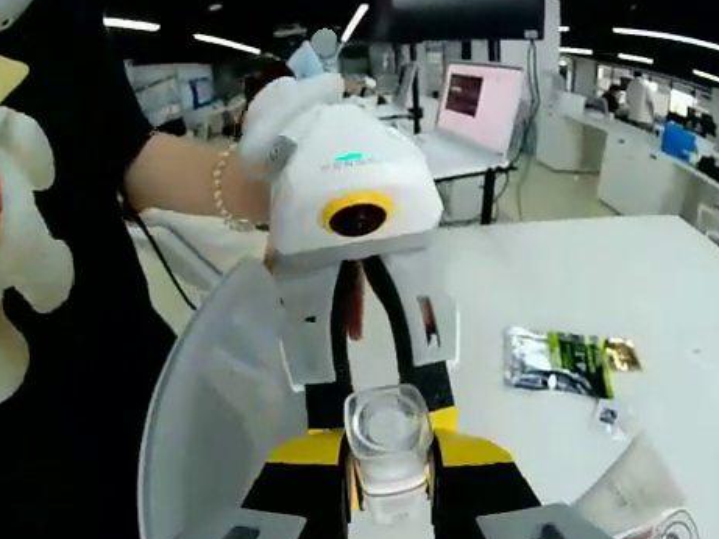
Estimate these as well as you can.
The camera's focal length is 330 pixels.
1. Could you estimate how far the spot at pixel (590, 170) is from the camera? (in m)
3.079 metres.
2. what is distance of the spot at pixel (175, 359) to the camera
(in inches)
10.2 inches.
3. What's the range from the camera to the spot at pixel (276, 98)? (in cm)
12.2 centimetres.
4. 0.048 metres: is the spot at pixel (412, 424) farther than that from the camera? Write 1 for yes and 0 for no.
1
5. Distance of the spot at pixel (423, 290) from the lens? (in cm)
16.3 centimetres.
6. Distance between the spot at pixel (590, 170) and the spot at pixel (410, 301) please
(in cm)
412.9 centimetres.
